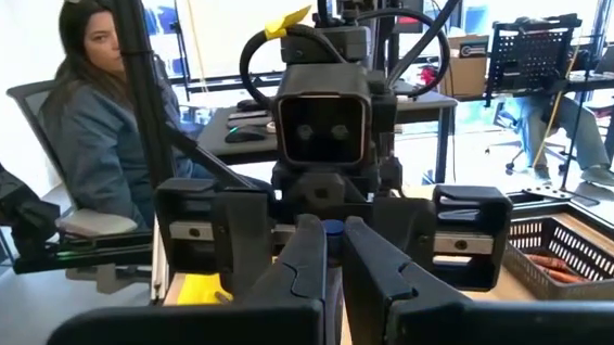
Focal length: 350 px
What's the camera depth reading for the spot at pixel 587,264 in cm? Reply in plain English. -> The distance from the camera to the spot at pixel 587,264 is 49.3cm.
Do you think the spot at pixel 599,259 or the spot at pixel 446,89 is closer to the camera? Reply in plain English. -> Looking at the spot at pixel 599,259 and the spot at pixel 446,89, the camera sits closer to the spot at pixel 599,259.
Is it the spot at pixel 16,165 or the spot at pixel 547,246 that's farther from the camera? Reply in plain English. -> Depth comparison of the spot at pixel 16,165 and the spot at pixel 547,246: the farther is the spot at pixel 16,165.
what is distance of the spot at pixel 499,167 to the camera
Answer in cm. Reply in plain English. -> The camera depth at the spot at pixel 499,167 is 295.3cm.
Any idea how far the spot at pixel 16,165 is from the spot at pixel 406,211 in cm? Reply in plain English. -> The spot at pixel 406,211 lies at a distance from the spot at pixel 16,165 of about 327.7cm.
